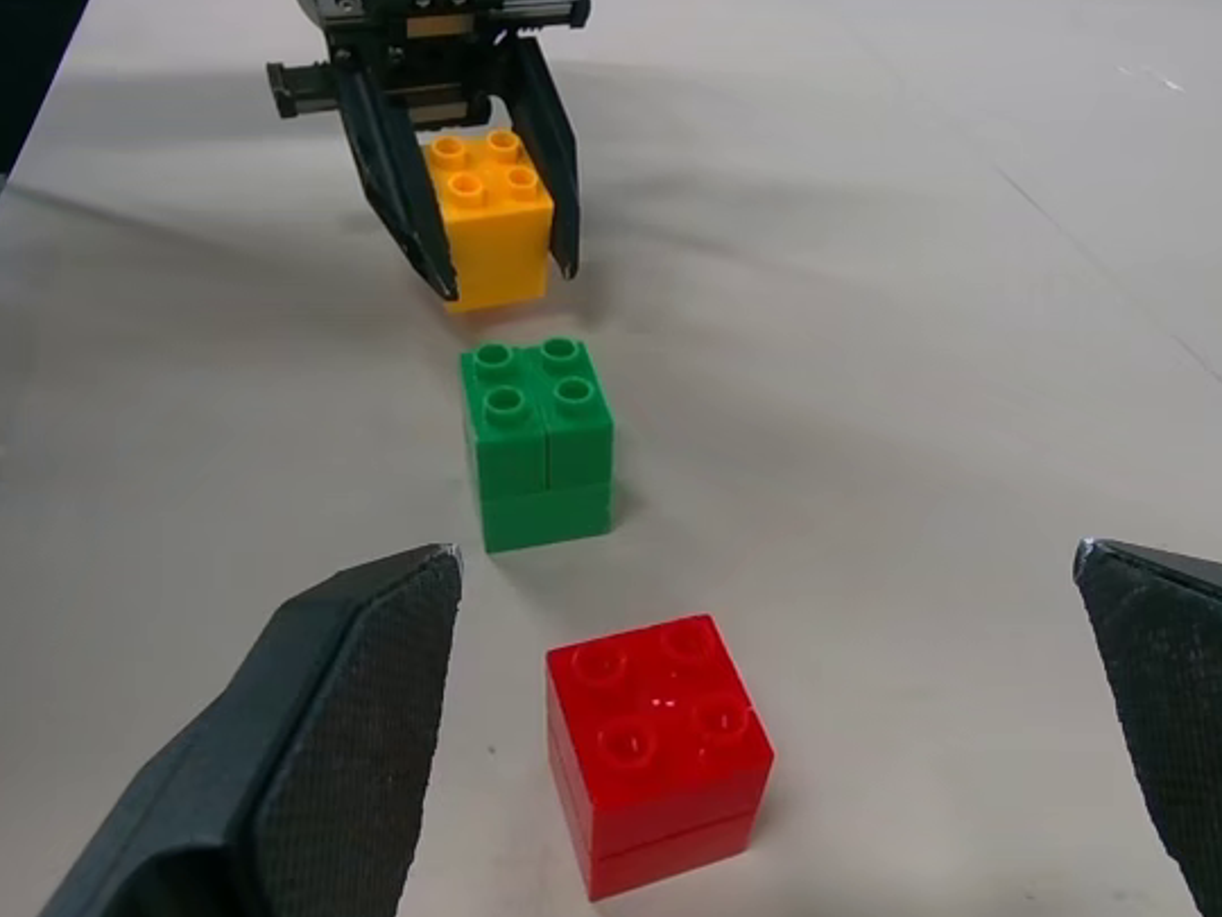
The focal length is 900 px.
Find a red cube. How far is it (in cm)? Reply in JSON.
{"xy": [659, 750], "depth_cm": 15.1}
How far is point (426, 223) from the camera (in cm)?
24.7
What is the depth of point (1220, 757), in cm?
7.7
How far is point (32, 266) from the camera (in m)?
0.28
